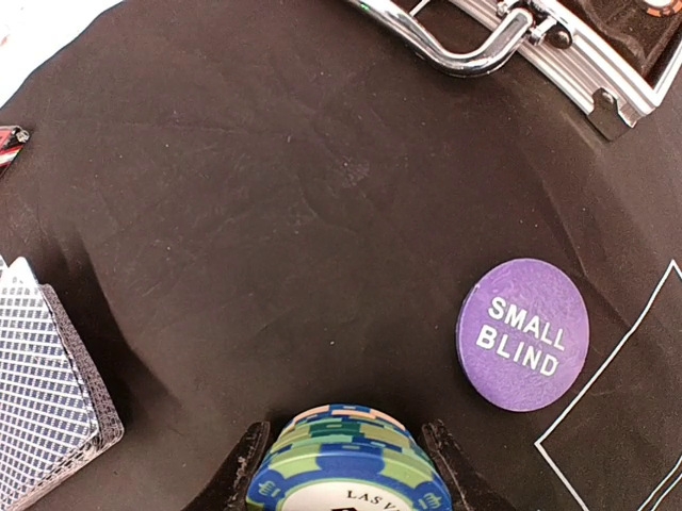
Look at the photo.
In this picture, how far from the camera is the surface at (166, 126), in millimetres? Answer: I'd say 115 mm.
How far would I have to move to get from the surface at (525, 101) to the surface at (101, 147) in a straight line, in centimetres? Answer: Looks like 16.2 cm.
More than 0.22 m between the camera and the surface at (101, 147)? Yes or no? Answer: no
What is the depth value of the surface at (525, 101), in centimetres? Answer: Around 11.7 cm.
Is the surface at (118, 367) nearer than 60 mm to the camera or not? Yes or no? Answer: no
